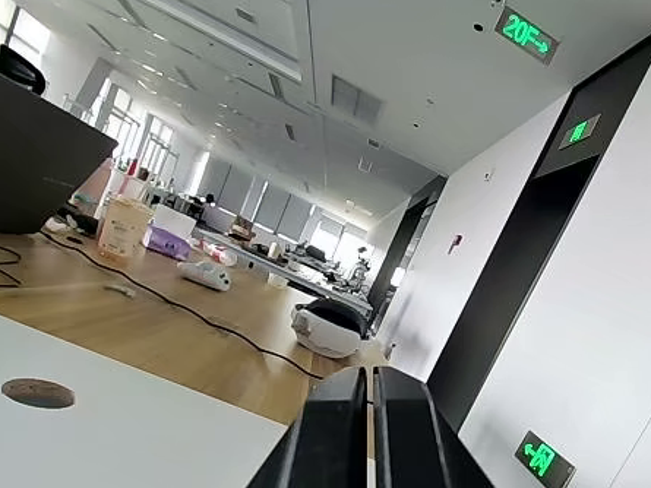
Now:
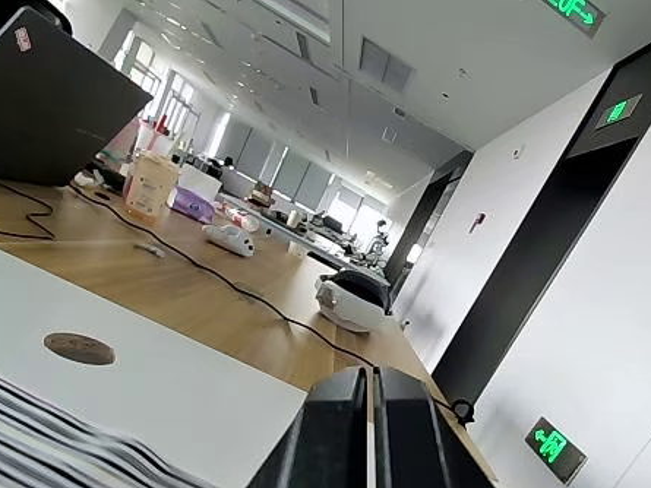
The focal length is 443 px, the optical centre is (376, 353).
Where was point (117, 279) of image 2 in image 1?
[84, 322]
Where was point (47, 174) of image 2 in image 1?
[15, 223]
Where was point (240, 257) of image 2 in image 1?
[216, 292]
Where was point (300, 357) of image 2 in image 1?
[273, 387]
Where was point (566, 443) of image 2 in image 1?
[555, 455]
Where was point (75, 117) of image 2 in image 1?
[41, 167]
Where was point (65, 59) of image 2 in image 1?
[27, 113]
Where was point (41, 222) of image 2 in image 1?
[8, 271]
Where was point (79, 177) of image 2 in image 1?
[51, 223]
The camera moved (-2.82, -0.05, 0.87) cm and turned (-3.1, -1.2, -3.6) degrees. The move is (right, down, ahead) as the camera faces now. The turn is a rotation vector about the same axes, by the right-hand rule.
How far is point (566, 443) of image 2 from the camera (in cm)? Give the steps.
Match in image 1: (555, 455)
Lens distortion: small
Without the rotation = (555, 455) rotated by (3.1, 1.2, 3.6) degrees = (558, 442)
Shift in x = 558 - 566 = -8 px, too small to triangulate
Depth by eye ≈ 155.4 cm
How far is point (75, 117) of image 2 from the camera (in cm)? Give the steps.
Match in image 1: (41, 167)
Lens distortion: small
Without the rotation = (41, 167) rotated by (3.1, 1.2, 3.6) degrees = (60, 120)
Shift in x = 60 - 75 = -15 px
Pixels from centre = 60 - 376 = -316 px
Depth = (focal length * move right - pixels from centre * move ahead) / shift = (443 * (-2.82) - (-316) * 0.87) / (-15) = (-1249.26 - (-274.92)) / (-15) = -974.34 / (-15) = 65.0 cm
